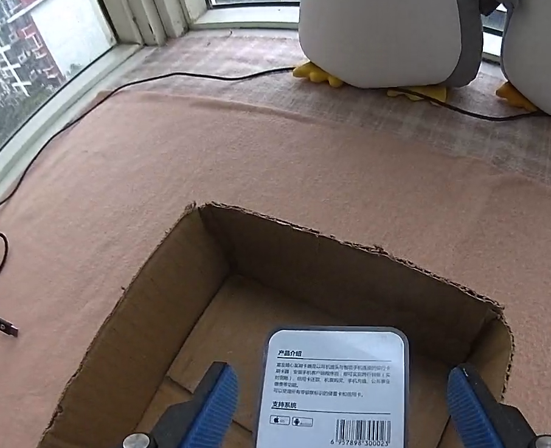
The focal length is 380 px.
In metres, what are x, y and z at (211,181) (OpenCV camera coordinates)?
(-0.053, -0.035, 0.303)

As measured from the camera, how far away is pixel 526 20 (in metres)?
0.225

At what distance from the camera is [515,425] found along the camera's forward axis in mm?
66

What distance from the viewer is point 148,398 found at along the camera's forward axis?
0.647 ft

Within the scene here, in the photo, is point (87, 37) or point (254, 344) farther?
point (87, 37)

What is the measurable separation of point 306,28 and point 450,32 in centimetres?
13.4

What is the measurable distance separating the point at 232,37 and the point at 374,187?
1.175 feet

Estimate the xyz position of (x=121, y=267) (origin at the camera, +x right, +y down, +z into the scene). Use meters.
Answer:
(-0.120, 0.030, 0.271)

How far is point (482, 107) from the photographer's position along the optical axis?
0.974ft

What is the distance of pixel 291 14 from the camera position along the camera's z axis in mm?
460

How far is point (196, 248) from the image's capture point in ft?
0.675

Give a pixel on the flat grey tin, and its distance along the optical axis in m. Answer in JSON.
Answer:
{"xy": [334, 399], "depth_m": 0.150}

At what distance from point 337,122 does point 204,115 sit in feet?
0.455

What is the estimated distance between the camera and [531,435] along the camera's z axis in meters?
0.061

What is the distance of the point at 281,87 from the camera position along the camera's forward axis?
1.215 feet

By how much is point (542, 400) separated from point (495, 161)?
0.182 m

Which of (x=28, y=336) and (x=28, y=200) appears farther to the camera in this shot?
(x=28, y=200)

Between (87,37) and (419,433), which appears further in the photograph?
(87,37)
